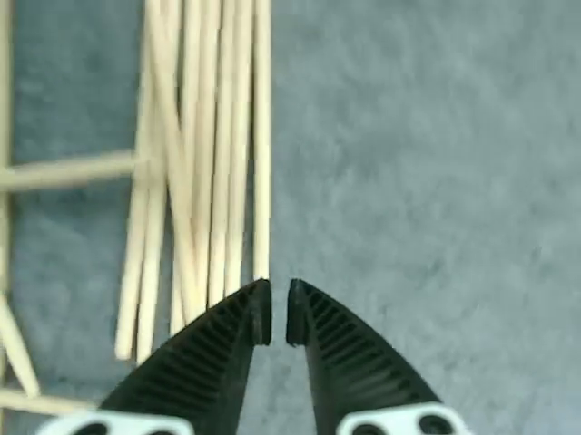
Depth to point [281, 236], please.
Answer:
Looks like 15.4 cm.
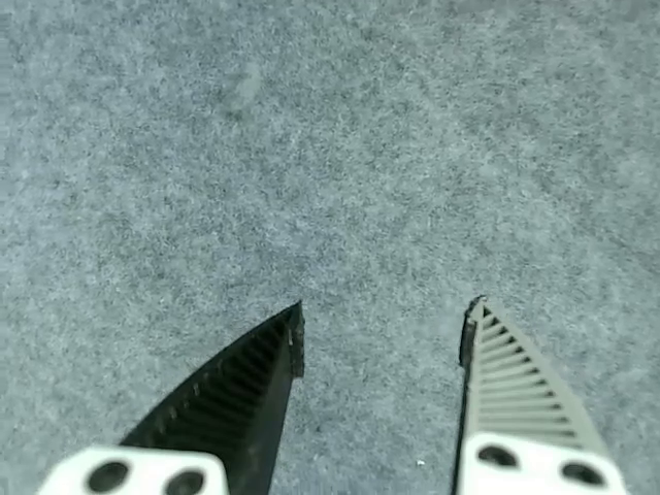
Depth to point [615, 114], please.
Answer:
Looks like 18.1 cm.
